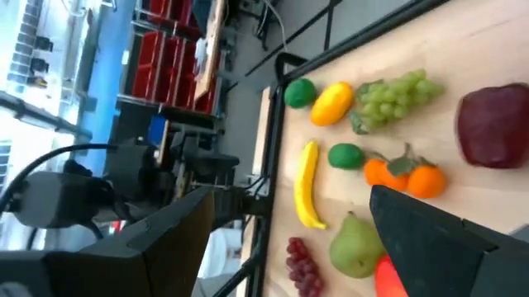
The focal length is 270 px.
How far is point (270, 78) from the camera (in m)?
3.08
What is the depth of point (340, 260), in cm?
38.1
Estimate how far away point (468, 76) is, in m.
0.33
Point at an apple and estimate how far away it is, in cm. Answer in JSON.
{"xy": [388, 284], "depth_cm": 31.8}
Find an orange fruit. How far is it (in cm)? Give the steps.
Position in the image: (426, 182)
Opposite edges: (427, 165), (427, 197)
Apparent size = 197 - 165 = 32 px
Physical size: about 3.9 cm
Distance = focal length * physical size / apparent size = 270 * 3.9 / 32 = 32.9 cm
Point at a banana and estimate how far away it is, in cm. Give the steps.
Position in the image: (307, 215)
Opposite edges: (304, 148), (311, 226)
Apparent size = sqrt((311 - 304)^2 + (226 - 148)^2) = 78 px
Physical size: about 16.7 cm
Distance = focal length * physical size / apparent size = 270 * 16.7 / 78 = 57.8 cm
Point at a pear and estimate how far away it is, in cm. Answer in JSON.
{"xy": [357, 251], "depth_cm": 36.8}
